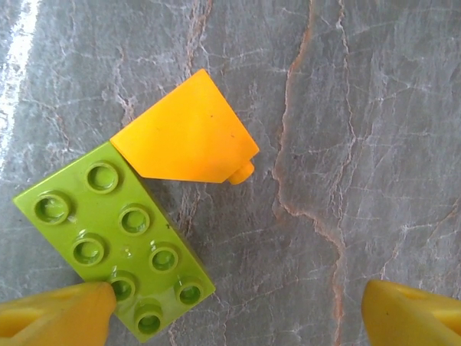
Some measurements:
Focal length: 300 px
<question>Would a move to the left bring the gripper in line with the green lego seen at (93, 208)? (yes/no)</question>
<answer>yes</answer>
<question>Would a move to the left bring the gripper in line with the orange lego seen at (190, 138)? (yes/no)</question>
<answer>yes</answer>
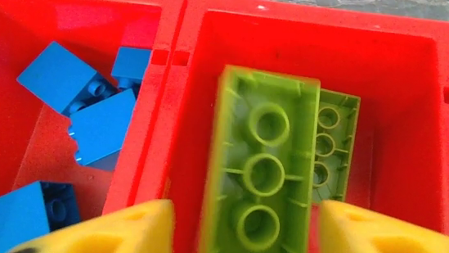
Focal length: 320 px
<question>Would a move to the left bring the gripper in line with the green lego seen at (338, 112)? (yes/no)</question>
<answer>no</answer>
